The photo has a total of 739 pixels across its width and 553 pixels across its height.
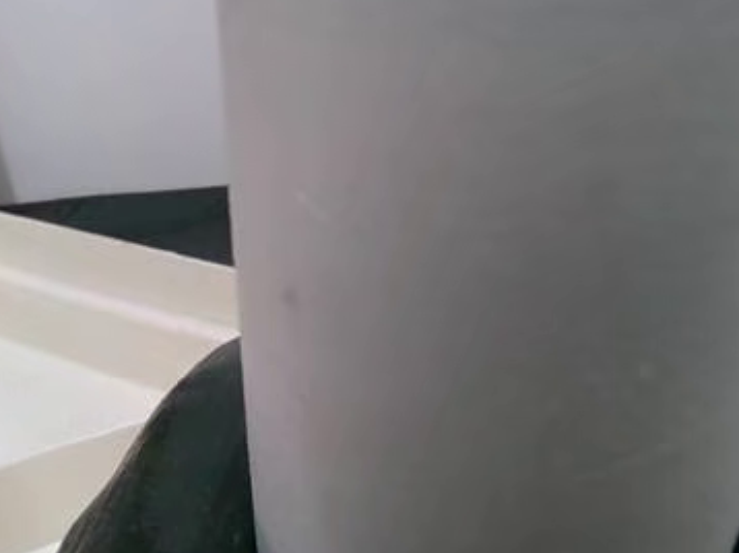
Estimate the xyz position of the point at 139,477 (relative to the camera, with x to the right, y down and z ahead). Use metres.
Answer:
(-0.018, 0.015, 0.064)

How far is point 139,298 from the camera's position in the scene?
1.331 feet

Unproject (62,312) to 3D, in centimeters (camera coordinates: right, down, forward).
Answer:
(-13.9, 1.6, 37.8)

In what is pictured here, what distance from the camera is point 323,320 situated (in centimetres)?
5.3

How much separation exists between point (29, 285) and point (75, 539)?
1.226 feet

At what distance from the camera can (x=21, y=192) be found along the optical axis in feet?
1.681

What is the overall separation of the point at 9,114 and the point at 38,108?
0.063ft

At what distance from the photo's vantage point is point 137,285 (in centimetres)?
41.1

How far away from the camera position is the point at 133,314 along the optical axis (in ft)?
1.205

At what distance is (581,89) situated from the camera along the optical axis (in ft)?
0.152

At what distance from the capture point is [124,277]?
417mm

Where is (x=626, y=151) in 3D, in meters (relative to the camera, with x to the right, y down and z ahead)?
(0.015, -0.007, 0.048)

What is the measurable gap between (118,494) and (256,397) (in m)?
0.014

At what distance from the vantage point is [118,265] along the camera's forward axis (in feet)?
1.374

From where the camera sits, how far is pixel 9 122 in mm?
497
